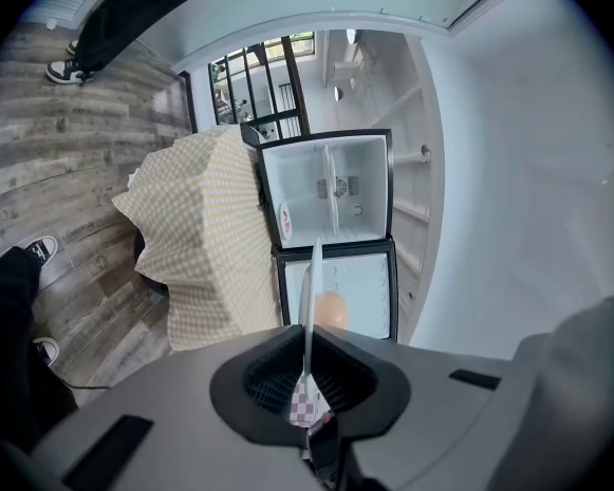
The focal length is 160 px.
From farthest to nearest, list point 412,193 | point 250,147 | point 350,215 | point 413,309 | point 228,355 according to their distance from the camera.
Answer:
point 412,193 > point 413,309 > point 350,215 > point 250,147 > point 228,355

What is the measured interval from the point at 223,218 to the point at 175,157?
9.41 inches

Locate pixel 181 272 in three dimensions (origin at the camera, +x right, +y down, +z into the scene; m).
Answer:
(-0.263, 0.058, 0.280)

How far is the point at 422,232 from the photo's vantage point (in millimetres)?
3180

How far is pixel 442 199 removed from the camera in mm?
1232

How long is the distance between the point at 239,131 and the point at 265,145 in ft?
0.340

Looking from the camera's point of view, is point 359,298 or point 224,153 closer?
point 224,153

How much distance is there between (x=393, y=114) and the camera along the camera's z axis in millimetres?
3091

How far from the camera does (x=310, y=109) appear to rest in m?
3.851

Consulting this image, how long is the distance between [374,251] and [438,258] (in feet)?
4.859

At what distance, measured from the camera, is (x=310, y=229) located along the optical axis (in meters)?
0.763

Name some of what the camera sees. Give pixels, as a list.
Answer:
- bun [330, 309]
- plate [310, 290]

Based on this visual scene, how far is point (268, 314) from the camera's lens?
523 mm

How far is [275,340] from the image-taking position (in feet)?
0.271

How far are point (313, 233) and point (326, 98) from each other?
5283 mm

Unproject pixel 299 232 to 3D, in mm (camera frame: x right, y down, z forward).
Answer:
(-34, -60, 745)

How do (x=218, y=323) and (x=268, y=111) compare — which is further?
(x=268, y=111)

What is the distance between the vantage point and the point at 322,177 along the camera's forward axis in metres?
0.713
